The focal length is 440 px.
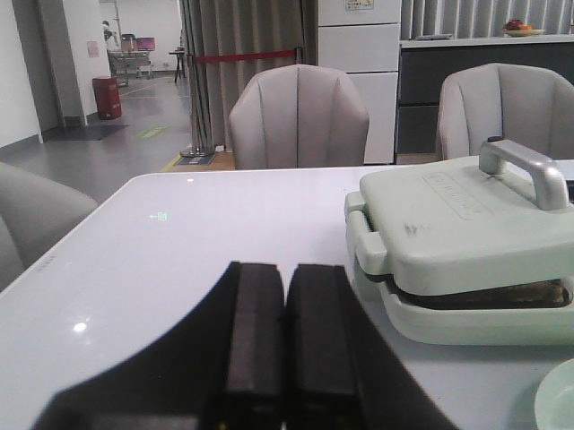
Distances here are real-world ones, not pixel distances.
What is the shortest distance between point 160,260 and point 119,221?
16.4 cm

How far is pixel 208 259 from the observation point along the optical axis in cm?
57.0

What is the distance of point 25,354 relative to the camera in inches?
16.07

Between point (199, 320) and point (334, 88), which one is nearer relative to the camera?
point (199, 320)

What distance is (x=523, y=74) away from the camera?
135.4cm

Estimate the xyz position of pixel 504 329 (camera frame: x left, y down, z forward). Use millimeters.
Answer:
(-169, 105, 346)

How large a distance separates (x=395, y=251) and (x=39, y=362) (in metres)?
0.331

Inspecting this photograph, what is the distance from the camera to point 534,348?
0.384 meters

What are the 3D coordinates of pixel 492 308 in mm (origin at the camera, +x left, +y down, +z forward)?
(-161, 89, 347)

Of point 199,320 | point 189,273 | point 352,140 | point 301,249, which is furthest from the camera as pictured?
point 352,140

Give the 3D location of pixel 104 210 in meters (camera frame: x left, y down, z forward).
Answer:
(0.308, 0.027, 0.744)

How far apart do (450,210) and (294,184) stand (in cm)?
45.7

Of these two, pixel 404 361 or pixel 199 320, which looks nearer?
pixel 199 320

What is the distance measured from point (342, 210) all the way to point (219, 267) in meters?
0.246

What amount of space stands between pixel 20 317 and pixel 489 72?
1377mm

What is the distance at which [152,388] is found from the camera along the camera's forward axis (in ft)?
0.217

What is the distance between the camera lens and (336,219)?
2.223 feet

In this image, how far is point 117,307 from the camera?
0.474 meters

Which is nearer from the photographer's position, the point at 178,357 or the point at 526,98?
the point at 178,357

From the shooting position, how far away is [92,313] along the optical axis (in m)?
0.464

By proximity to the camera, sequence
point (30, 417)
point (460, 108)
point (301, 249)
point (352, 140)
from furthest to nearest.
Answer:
point (352, 140), point (460, 108), point (301, 249), point (30, 417)

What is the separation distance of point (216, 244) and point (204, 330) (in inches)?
21.14

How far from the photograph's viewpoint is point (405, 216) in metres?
0.414
